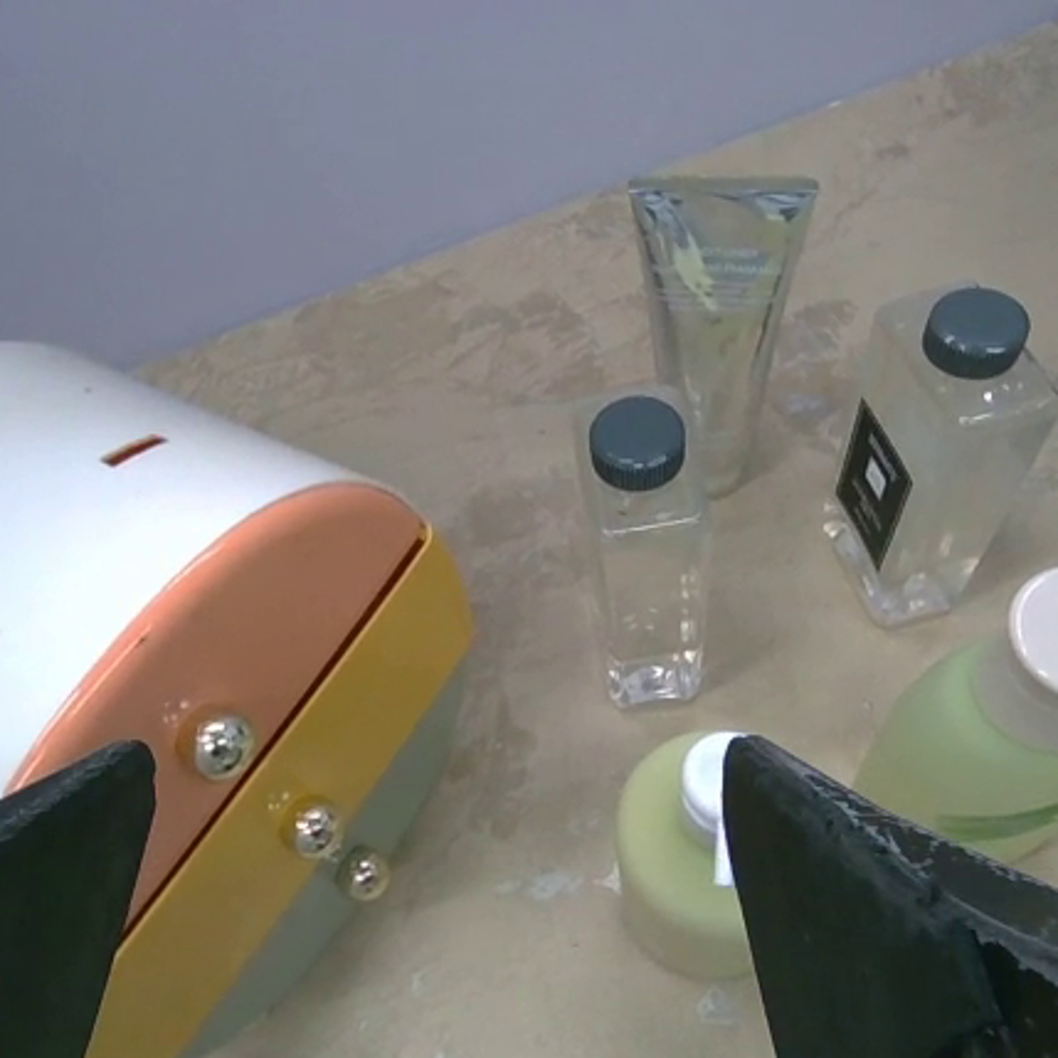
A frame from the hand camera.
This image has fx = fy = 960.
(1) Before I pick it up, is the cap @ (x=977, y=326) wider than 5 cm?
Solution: Nope
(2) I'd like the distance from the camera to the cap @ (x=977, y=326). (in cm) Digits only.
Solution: 35.5
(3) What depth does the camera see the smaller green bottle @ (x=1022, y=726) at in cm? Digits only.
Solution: 31.2
